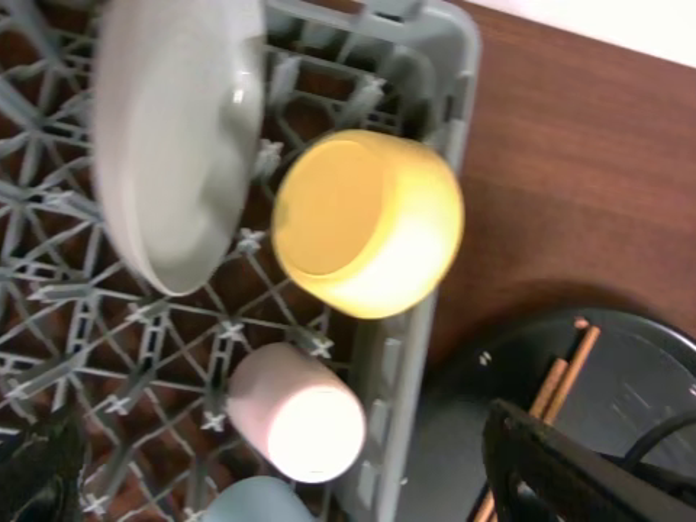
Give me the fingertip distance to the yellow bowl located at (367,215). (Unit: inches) 6.8 inches
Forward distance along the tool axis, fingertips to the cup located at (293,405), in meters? 0.124 meters
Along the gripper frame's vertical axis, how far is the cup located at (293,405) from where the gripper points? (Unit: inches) down by 4.3 inches
